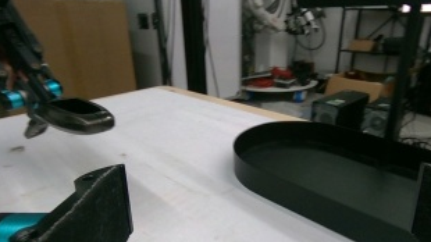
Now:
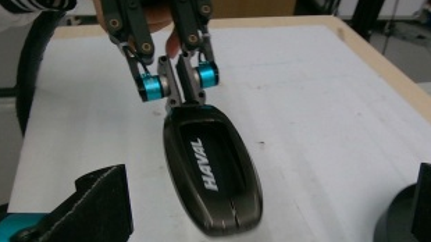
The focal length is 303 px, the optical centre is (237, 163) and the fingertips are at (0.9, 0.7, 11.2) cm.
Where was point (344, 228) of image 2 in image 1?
[210, 176]
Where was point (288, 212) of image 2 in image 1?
[161, 182]
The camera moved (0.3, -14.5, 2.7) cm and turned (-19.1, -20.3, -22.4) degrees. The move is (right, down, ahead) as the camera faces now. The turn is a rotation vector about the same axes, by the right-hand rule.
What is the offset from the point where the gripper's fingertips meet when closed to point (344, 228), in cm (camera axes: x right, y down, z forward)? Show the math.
Same point in image 1: (210, 176)
Lens distortion: small
With the camera's turn undone = (210, 176) rotated by (19.1, 20.3, 22.4) degrees = (337, 83)
Disparity in y = 83 − 228 = -145 px
Pixels from centre = 83 − 163 = -80 px
Depth = (focal length × move down − pixels from centre × move ahead) / disparity = (303 × (-14.5) − (-80) × 2.7) / (-145) = (-4393.5 − (-216)) / (-145) = -4177.5 / (-145) = 28.8 cm
Right of the camera = (x − centre x) × depth / focal length = (344 − 237) × 28.8 / 303 = 10.2 cm
Down from the camera = (y − centre y) × depth / focal length = (228 − 163) × 28.8 / 303 = 6.2 cm
Offset = (right, down, depth) − fingertips = (10.2, 6.2, 28.8) − (0.9, 0.7, 11.2) = (9.3, 5.5, 17.6) cm
Is that point where the fingertips would close? no
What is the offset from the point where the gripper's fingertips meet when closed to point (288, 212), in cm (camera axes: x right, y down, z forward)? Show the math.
Same point in image 1: (161, 182)
Lens distortion: small
With the camera's turn undone = (161, 182) rotated by (19.1, 20.3, 22.4) degrees = (286, 71)
Disparity in y = 71 − 212 = -141 px
Pixels from centre = 71 − 163 = -92 px
Depth = (focal length × move down − pixels from centre × move ahead) / disparity = (303 × (-14.5) − (-92) × 2.7) / (-141) = (-4393.5 − (-248.4)) / (-141) = -4145.1 / (-141) = 29.4 cm
Right of the camera = (x − centre x) × depth / focal length = (288 − 237) × 29.4 / 303 = 4.9 cm
Down from the camera = (y − centre y) × depth / focal length = (212 − 163) × 29.4 / 303 = 4.8 cm
Offset = (right, down, depth) − fingertips = (4.9, 4.8, 29.4) − (0.9, 0.7, 11.2) = (4.0, 4.1, 18.2) cm
Is that point where the fingertips would close? no
